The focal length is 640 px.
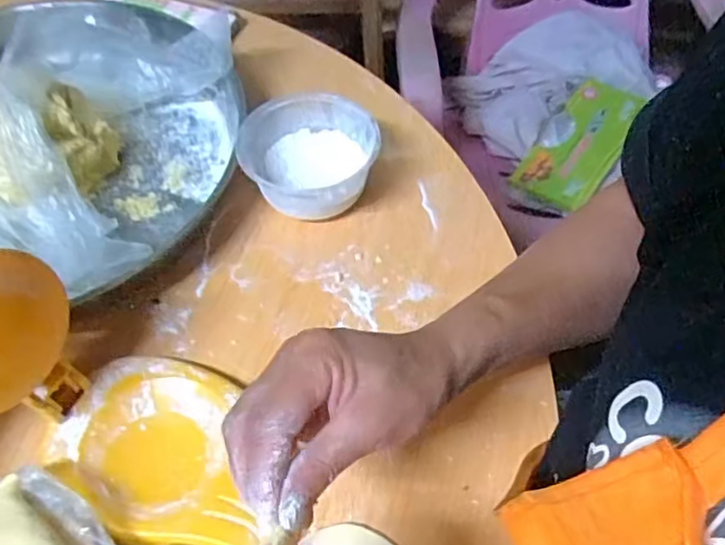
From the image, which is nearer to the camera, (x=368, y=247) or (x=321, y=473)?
(x=321, y=473)

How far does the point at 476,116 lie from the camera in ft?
3.79

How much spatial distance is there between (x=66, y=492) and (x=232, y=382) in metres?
0.12

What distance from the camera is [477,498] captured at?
40.8 cm

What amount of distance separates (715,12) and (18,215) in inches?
49.94

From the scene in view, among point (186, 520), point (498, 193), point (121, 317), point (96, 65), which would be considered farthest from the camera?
point (498, 193)

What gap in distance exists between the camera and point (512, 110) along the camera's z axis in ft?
3.77

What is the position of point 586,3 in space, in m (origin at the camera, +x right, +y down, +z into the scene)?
(0.425, -0.507, 1.215)

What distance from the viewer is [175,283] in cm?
50.8

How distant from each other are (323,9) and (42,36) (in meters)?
0.52

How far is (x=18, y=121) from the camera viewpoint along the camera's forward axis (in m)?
0.49

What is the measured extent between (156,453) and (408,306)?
209 millimetres

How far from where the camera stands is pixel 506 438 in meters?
0.43

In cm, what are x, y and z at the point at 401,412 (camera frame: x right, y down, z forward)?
(1.8, 6.5, 29.3)

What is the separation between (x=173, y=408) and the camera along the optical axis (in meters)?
0.44

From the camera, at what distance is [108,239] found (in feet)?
1.72

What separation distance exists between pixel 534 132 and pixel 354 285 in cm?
74.0

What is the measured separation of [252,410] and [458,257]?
28.0 cm

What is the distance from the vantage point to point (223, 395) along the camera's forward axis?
1.419ft

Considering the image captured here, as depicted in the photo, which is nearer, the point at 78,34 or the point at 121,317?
the point at 121,317

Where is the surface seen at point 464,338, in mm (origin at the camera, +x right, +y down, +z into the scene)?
(54, 35, 331)

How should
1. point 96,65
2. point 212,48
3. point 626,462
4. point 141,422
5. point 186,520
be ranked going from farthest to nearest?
1. point 96,65
2. point 212,48
3. point 141,422
4. point 186,520
5. point 626,462

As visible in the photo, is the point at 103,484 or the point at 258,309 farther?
the point at 258,309
